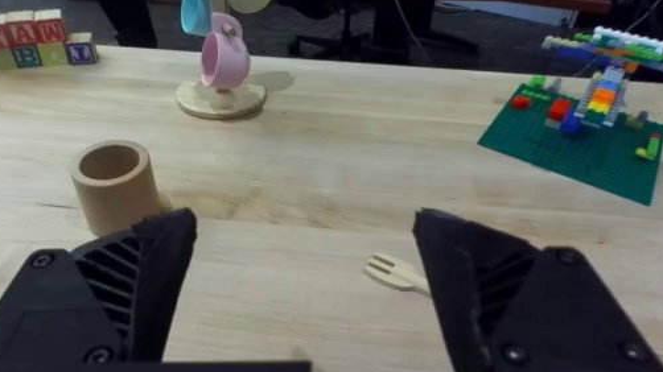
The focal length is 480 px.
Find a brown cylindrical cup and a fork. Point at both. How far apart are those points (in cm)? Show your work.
Brown cylindrical cup: pixel (110, 166), depth ≈ 38.9 cm
Fork: pixel (390, 271), depth ≈ 36.3 cm
Offset in the image plane ≈ 23.5 cm
Depth offset = 38.9 - 36.3 = 2.6 cm
Distance = sqrt(offset in the image plane^2 + depth offset^2) = sqrt(23.5^2 + 2.6^2) = 23.6 cm
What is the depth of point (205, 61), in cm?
50.5
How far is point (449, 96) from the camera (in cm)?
57.7
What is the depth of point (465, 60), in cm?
254.1
